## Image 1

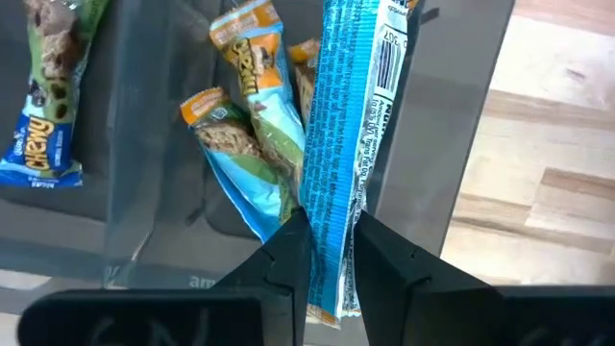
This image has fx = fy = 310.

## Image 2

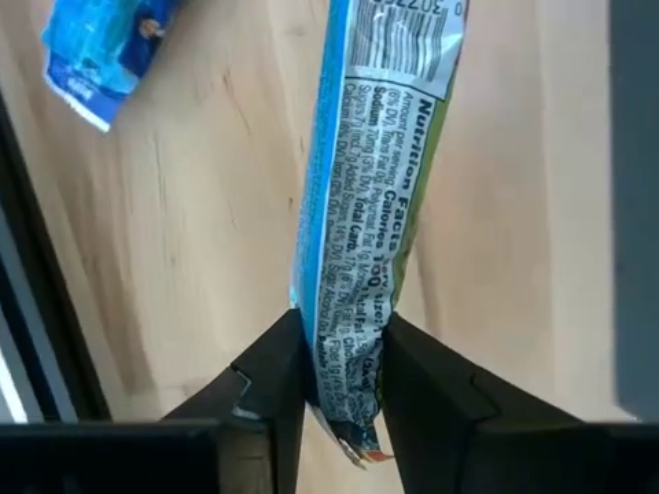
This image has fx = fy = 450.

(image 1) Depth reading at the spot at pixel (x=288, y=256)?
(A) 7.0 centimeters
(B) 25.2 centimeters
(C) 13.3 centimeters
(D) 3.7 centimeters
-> A
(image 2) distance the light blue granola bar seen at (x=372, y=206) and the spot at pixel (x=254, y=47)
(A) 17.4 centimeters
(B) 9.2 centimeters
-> B
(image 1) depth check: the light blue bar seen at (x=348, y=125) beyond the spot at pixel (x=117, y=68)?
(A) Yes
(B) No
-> B
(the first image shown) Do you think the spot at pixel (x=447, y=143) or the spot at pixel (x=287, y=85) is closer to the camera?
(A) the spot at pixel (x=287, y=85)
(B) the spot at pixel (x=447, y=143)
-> A
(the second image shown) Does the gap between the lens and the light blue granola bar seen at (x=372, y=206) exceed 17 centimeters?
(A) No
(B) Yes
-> A
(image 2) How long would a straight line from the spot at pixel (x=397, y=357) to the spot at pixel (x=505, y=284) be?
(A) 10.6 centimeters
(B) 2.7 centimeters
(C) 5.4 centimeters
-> A
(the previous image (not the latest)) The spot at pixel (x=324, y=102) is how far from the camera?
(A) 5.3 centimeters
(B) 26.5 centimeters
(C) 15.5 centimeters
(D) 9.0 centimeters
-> D
